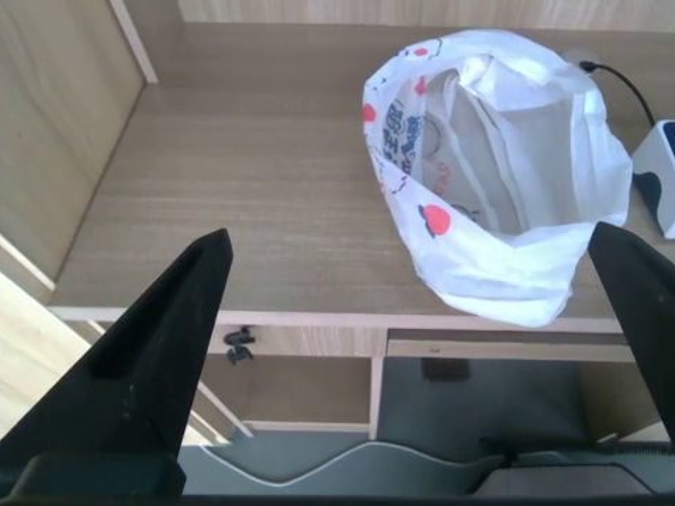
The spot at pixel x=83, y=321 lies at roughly 19.3 in from the camera.
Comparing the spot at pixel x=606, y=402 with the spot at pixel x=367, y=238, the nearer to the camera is the spot at pixel x=367, y=238.
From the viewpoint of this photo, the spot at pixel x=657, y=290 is 3.7 in away.
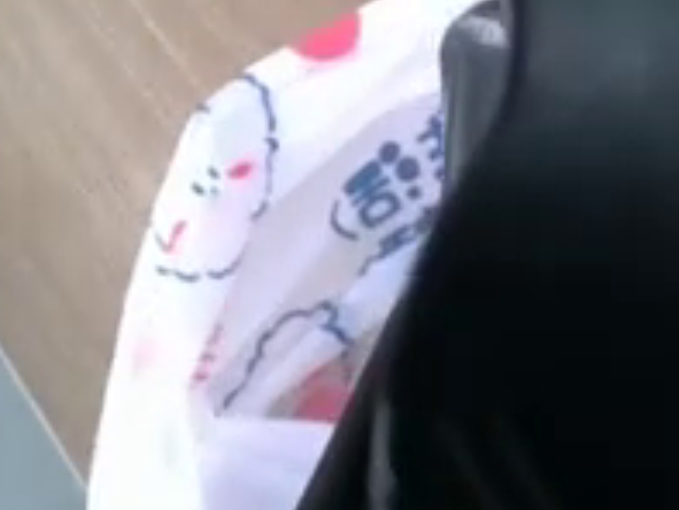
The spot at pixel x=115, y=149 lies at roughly 20.4 in from the camera.
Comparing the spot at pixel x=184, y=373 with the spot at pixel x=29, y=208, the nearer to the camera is the spot at pixel x=184, y=373.
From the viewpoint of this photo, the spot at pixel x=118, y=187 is 19.9 in away.
